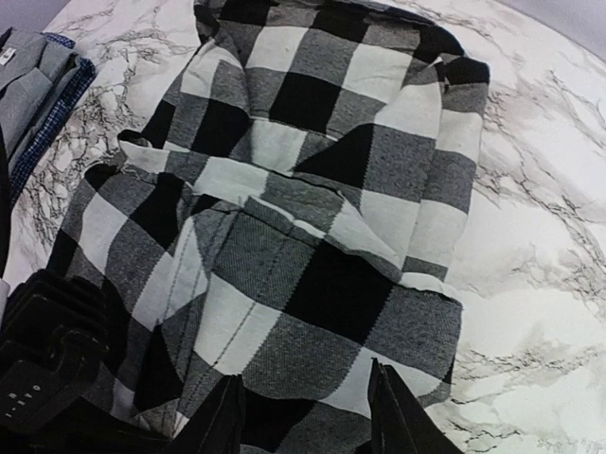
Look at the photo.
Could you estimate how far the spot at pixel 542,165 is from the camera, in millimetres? 179
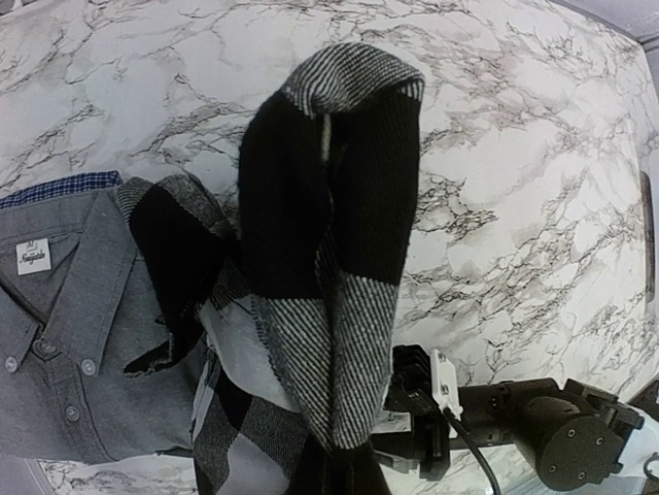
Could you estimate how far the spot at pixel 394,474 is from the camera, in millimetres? 333
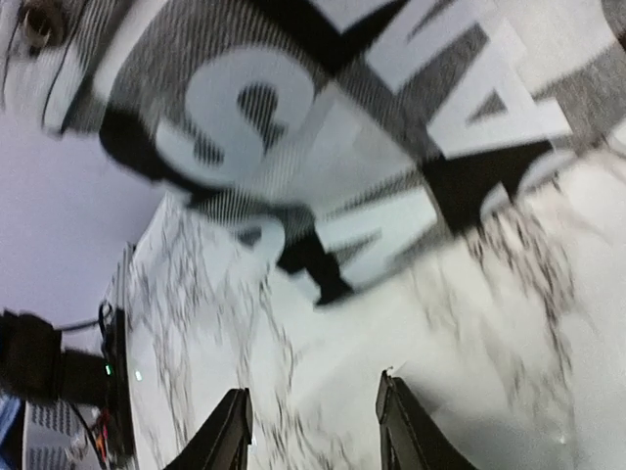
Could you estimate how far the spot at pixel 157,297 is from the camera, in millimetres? 286
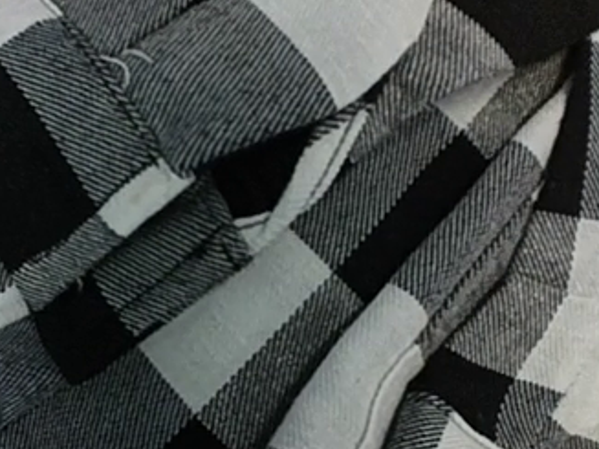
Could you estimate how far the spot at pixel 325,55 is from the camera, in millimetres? 113
